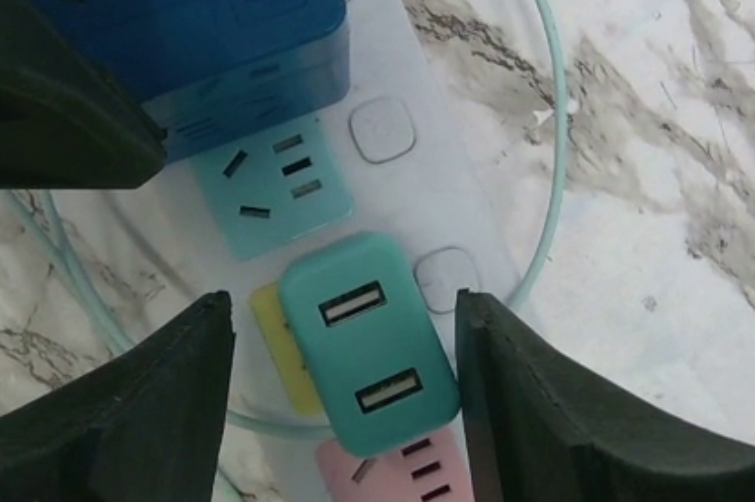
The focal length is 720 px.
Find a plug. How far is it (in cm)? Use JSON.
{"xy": [352, 301], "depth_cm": 13.6}
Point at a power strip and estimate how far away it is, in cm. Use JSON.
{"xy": [388, 146], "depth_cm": 18.6}
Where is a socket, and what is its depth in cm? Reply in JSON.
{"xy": [402, 501], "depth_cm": 17.8}
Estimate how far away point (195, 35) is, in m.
0.12
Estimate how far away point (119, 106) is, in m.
0.11
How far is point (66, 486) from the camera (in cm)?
7.0
